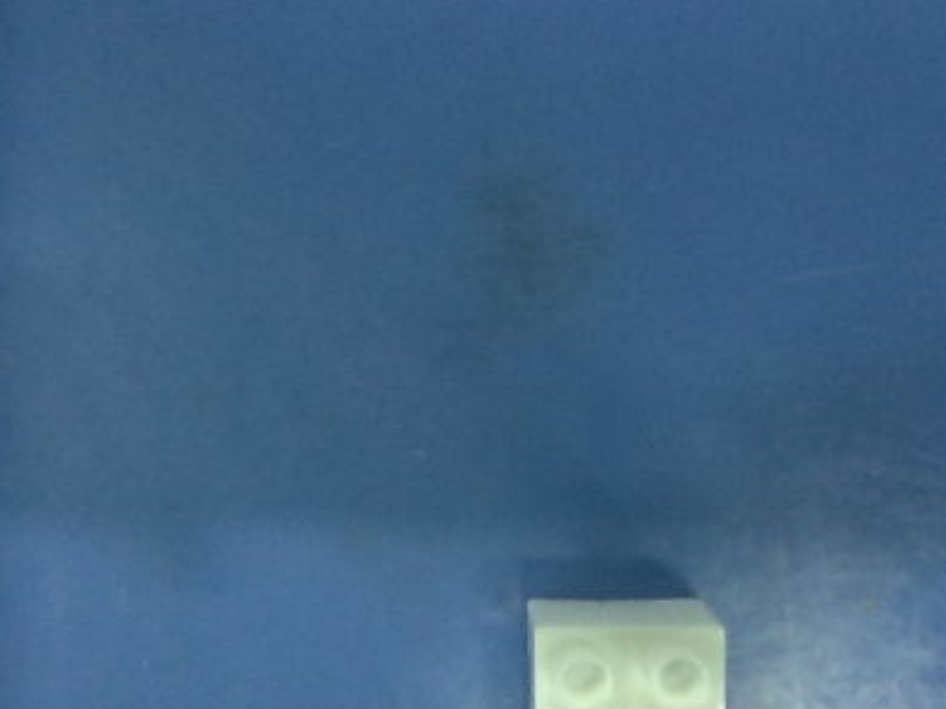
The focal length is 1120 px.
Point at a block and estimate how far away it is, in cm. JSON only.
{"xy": [625, 669], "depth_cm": 21.6}
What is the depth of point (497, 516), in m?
0.236
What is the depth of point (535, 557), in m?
0.237
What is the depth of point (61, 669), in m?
0.244
